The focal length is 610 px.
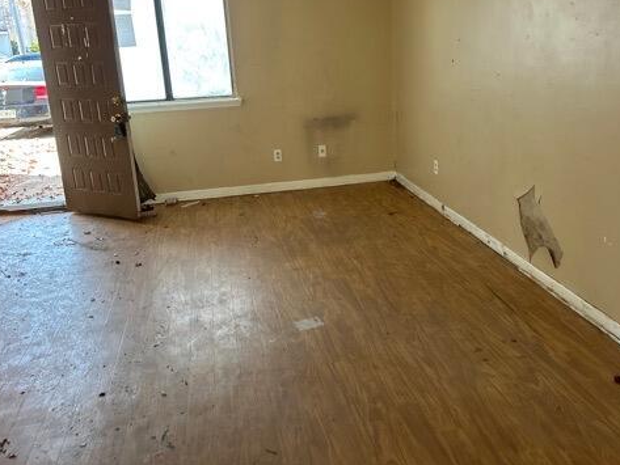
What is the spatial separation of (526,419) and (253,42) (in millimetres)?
4000

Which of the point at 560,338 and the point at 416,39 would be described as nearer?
the point at 560,338

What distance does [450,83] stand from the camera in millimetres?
4307

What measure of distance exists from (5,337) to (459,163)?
302cm

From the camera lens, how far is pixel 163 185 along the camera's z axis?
17.9 feet

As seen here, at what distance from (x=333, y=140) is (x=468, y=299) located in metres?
2.73

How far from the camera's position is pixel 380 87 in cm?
555

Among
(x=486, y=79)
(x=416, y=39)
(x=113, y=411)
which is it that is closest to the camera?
(x=113, y=411)

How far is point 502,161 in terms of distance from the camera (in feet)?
12.0

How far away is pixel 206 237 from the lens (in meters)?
4.53

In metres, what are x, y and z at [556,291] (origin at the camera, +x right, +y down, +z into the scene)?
(1.32, 0.32, 3.19)

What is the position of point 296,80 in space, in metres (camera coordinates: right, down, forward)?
(-0.11, -1.36, 5.39)

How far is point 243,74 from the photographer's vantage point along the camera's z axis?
5.29 metres

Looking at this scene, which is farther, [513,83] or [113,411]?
[513,83]

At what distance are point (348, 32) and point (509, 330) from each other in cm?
340

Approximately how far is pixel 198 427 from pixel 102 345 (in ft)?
3.05

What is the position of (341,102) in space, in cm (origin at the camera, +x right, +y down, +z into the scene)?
(29, -119, 552)

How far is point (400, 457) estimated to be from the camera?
2089mm

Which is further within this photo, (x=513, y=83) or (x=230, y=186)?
(x=230, y=186)

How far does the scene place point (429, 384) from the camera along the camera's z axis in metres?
2.51

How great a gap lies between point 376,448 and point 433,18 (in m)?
3.40

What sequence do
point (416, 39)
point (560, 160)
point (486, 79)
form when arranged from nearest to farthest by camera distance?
1. point (560, 160)
2. point (486, 79)
3. point (416, 39)

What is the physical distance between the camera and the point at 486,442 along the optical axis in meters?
2.13
